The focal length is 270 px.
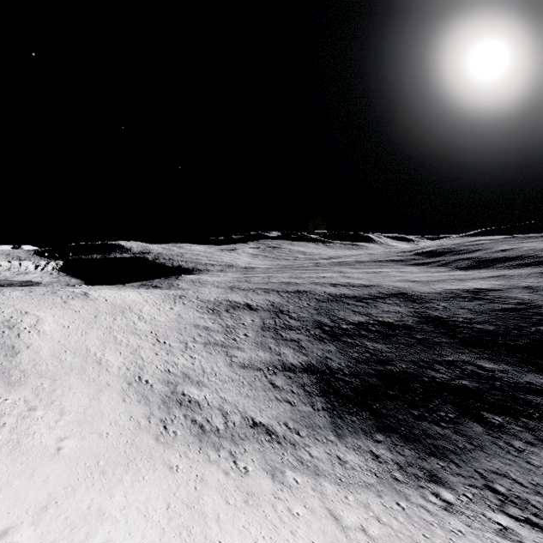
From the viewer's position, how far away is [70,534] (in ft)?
49.1

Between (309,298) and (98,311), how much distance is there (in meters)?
50.4

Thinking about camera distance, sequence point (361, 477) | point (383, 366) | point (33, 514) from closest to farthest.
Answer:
point (33, 514)
point (361, 477)
point (383, 366)

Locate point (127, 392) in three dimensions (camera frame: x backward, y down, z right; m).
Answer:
(-31.01, 13.84, -16.31)

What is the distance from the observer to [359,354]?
153 feet

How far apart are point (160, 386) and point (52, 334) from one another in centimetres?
1684

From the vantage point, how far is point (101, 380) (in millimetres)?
31529

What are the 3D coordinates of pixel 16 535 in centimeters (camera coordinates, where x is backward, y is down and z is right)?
(-1411, 1370, -1314)

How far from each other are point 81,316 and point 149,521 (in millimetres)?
36055

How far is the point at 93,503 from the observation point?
688 inches

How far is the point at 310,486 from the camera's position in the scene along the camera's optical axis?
77.0 ft

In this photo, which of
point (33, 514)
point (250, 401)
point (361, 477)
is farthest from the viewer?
point (250, 401)

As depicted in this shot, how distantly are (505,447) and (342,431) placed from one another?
15.4m

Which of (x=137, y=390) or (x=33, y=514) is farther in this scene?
(x=137, y=390)

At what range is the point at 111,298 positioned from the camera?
5713cm

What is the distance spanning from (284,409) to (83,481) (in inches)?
834

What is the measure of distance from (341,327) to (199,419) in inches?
1417

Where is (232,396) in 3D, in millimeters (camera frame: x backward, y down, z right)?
(-34695, 16013, -4988)

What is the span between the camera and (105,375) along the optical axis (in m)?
32.6

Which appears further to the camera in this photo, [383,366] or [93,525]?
[383,366]

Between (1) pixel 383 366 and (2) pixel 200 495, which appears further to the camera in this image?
(1) pixel 383 366

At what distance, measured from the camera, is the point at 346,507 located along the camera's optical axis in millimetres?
21406

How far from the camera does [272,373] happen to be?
41.2 meters
